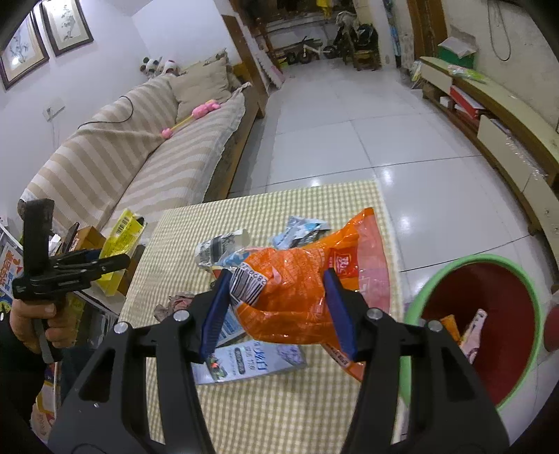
Operator: Which is closer to the camera if you compare the spot at (x=299, y=64) and the crumpled orange plastic bag near (x=290, y=297)?
A. the crumpled orange plastic bag near (x=290, y=297) B. the spot at (x=299, y=64)
Robot: A
Operator: Estimate the true distance between the crumpled orange plastic bag near (x=290, y=297) and the spot at (x=238, y=119).
A. 226.1 cm B. 130.5 cm C. 75.3 cm
Robot: B
Operator: Which is closest to the camera between the spot at (x=269, y=402) and the spot at (x=283, y=238)?
A. the spot at (x=283, y=238) B. the spot at (x=269, y=402)
Robot: B
Operator: Between the spot at (x=264, y=315) and the spot at (x=311, y=196), which is at greater depth?
A. the spot at (x=264, y=315) B. the spot at (x=311, y=196)
Robot: B
Operator: Which is closer to the camera if you compare the spot at (x=238, y=119) and the spot at (x=321, y=202)?
A. the spot at (x=238, y=119) B. the spot at (x=321, y=202)
Robot: B
Operator: Measure the spot at (x=311, y=196) to the spot at (x=269, y=402), straight line.
A. 55.4 cm B. 87.7 cm C. 22.1 cm D. 35.0 cm
Robot: D
